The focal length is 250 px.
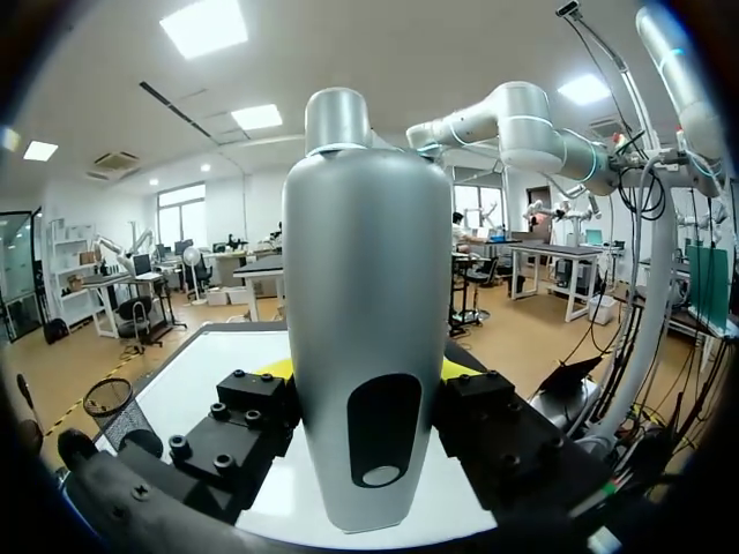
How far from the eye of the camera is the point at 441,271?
0.245 feet

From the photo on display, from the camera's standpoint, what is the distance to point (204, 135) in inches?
101.19

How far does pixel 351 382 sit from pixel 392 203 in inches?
2.13

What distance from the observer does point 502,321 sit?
7.603ft

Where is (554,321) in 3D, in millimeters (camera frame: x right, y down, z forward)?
(2037, 570, 2069)

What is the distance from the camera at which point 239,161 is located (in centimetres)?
384.1

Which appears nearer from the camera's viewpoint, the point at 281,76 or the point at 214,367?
the point at 214,367

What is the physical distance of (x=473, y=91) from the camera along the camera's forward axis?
2143 millimetres

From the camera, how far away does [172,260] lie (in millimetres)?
4225

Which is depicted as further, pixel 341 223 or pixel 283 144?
pixel 283 144

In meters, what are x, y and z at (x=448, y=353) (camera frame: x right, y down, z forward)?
(0.160, 0.170, 0.454)

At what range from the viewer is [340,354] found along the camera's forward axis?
6.9 cm

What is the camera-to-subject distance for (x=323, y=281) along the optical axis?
2.67 inches

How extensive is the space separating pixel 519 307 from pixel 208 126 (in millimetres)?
4750

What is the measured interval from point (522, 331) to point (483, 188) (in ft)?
14.141

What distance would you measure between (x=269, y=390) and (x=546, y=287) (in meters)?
4.125

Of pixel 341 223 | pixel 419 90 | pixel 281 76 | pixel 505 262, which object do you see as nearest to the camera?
pixel 341 223

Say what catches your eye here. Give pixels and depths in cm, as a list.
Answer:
- grey inspection probe (367,345): 6.8 cm
